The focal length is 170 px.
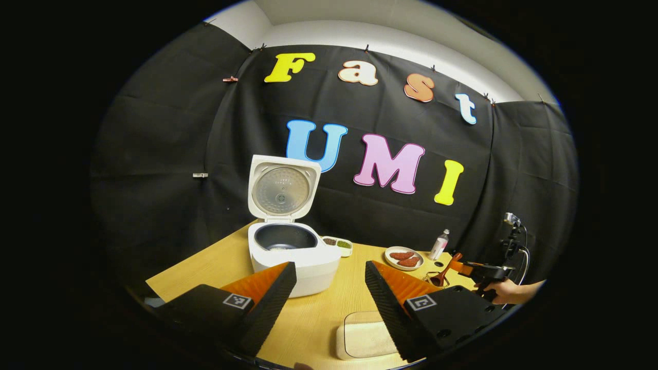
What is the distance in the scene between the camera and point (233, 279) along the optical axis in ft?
1.204

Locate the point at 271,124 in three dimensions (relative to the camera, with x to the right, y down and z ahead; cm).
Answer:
(-33.6, -41.8, 83.5)

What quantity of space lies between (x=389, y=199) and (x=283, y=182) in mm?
577

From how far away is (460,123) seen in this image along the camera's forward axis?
0.715m

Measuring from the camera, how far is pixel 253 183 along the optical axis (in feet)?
1.592

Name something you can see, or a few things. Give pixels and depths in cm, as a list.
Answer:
- white rice cooker (295, 257): 35.1 cm

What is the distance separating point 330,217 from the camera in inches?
35.23

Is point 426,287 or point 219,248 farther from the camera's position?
point 219,248

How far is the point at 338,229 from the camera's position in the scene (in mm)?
902

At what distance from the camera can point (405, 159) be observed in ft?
2.654

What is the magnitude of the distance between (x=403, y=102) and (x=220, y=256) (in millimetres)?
1221

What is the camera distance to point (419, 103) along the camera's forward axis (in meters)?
0.741

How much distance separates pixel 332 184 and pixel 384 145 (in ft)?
1.193

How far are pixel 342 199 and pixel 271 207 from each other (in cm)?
41.8

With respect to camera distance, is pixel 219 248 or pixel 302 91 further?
pixel 302 91

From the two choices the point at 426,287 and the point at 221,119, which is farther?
the point at 221,119

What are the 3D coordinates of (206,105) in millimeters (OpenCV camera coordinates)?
(-763, -581, 671)

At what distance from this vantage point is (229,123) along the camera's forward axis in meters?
0.827
